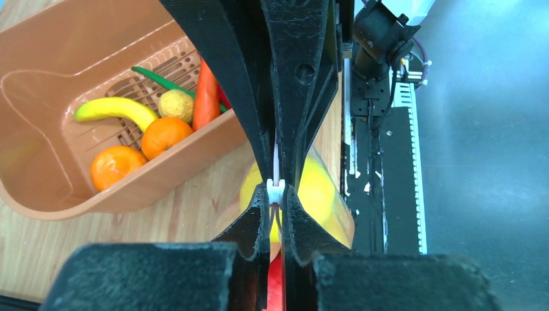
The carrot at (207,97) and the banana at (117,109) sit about 14.7cm from each other.
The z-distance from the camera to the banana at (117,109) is 43.9cm.
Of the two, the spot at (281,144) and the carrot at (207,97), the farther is the carrot at (207,97).
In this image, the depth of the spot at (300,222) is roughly 9.4cm.
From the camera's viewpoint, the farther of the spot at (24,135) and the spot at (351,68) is the spot at (351,68).
